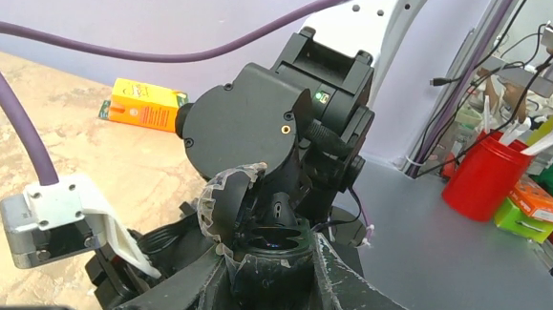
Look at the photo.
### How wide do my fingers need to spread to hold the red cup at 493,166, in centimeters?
10.0 centimeters, roughly.

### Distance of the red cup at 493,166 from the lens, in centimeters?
The red cup at 493,166 sits about 67.4 centimeters away.

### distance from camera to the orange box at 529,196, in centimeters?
70.4 centimeters.

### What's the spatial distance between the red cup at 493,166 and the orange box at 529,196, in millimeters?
That's roughly 108 millimeters.

